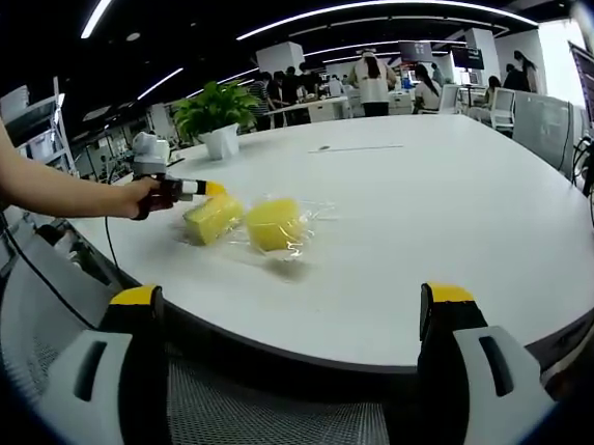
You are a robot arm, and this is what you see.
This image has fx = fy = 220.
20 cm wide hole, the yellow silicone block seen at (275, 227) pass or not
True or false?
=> true
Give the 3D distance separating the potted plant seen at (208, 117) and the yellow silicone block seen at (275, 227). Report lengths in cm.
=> roughly 69.1 cm
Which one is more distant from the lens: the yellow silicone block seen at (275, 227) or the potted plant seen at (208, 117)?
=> the potted plant
